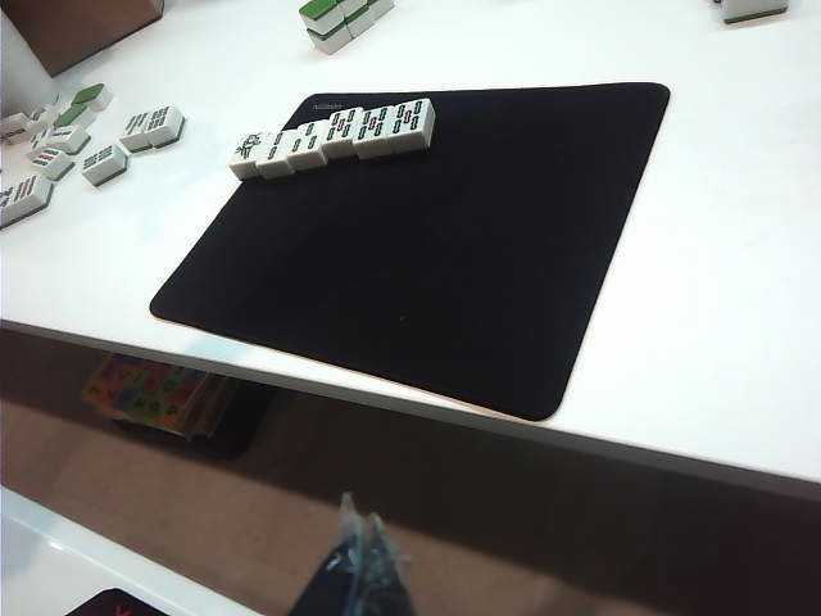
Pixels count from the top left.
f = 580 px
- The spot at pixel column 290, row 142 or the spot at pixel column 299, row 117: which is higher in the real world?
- the spot at pixel column 290, row 142
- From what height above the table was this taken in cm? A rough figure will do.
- 29 centimetres
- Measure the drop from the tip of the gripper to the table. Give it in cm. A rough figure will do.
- 21 centimetres
